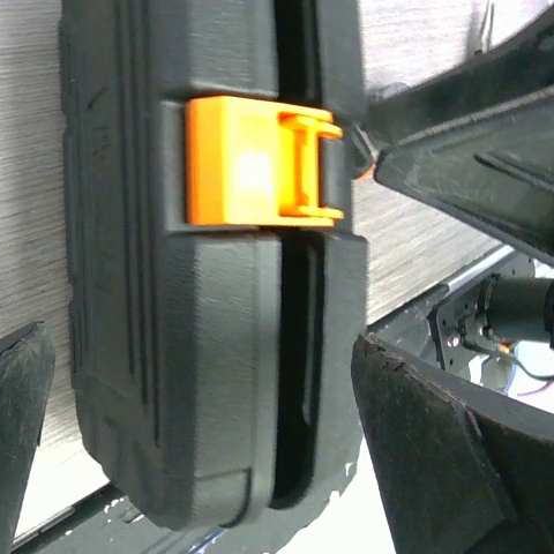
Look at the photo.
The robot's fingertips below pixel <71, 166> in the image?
Yes.
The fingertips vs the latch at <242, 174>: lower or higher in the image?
In the image, the fingertips appear lower than the latch at <242, 174>.
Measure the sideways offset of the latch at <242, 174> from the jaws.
I'd say 0.5 inches right.
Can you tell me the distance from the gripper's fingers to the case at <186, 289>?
0.7 inches.
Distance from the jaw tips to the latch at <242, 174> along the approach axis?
Looks like 1.3 inches.
